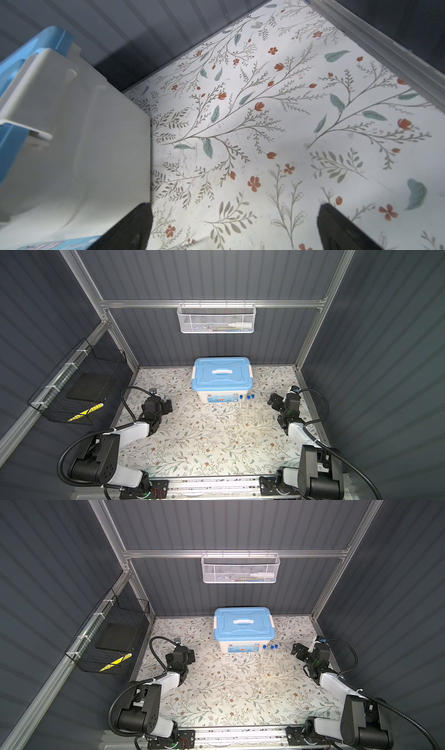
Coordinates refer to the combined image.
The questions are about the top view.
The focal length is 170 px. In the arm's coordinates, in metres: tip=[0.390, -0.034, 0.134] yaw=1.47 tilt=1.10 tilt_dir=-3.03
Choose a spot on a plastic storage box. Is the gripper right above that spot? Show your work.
Plastic storage box: at (79, 138)
Where the gripper would land: (274, 224)
Offset right in the picture ≈ -0.179 m
Offset up in the picture ≈ 0.073 m
Picture right, in the arm's axes = (cos(yaw), sin(yaw)) = (cos(1.47), sin(1.47)) = (0.101, 0.995)
Picture up, in the arm's axes = (-sin(yaw), cos(yaw)) = (-0.995, 0.101)
Move = offset right * picture right + offset up * picture up = -0.179 * (0.101, 0.995) + 0.073 * (-0.995, 0.101) = (-0.091, -0.171) m
New position = tip + move = (0.390, -0.034) + (-0.091, -0.171) = (0.299, -0.205) m
Length of the move = sqrt((-0.091)^2 + (-0.171)^2) = 0.194 m
Lined up (within 0.02 m)? 0.194 >= 0.02, so no
